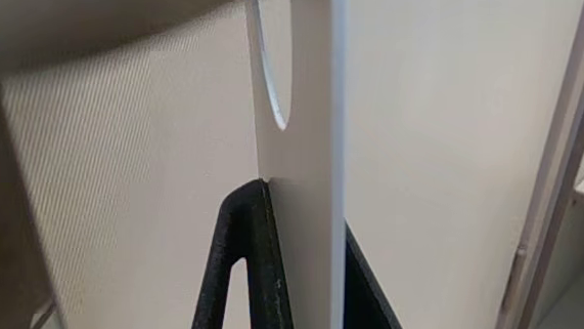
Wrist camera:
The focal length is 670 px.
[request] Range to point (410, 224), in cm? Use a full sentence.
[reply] In camera coordinates, point (410, 224) has a depth of 62.3 cm.
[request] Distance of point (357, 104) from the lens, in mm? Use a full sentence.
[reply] The distance from the camera to point (357, 104) is 458 mm.
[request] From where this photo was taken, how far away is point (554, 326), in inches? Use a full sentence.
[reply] Measured from the camera, point (554, 326) is 50.1 in away.
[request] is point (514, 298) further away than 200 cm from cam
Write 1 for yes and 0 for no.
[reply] 0
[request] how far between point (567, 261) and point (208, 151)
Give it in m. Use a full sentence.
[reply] Going straight from point (567, 261) to point (208, 151) covers 1.030 m.
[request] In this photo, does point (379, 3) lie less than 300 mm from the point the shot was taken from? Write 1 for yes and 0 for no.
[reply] 0
